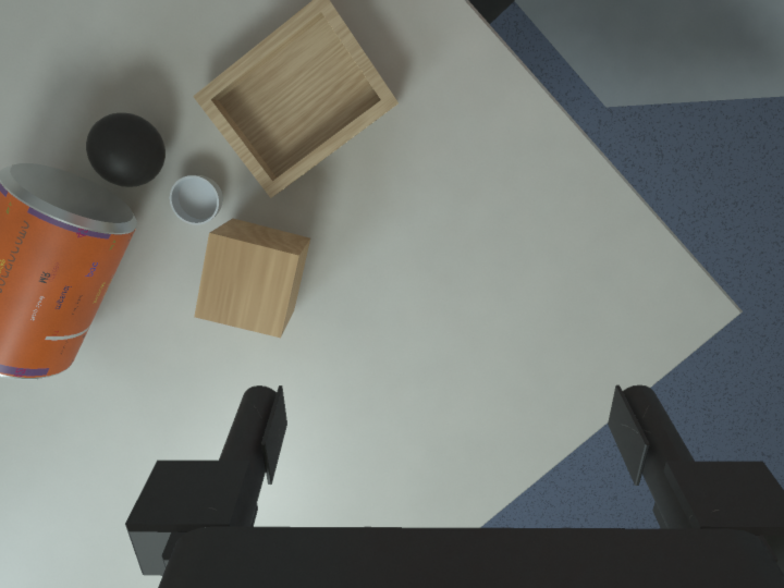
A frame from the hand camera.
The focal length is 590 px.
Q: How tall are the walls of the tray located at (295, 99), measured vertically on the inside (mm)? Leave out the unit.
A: 16
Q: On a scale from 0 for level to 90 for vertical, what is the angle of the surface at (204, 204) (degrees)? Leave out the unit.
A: 0
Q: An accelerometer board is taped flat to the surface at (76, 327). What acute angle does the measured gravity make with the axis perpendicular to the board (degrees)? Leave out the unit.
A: 73
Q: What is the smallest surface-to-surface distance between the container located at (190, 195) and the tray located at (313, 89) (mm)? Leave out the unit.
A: 26
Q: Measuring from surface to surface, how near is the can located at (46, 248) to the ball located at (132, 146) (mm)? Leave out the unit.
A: 12
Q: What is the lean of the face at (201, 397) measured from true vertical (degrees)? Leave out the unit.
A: 90
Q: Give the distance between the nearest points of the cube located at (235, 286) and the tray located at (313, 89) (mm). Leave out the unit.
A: 23
